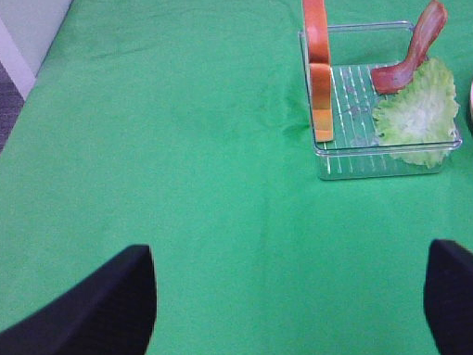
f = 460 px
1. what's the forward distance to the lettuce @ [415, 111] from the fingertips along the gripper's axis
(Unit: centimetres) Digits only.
36.5
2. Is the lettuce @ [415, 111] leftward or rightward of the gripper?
right
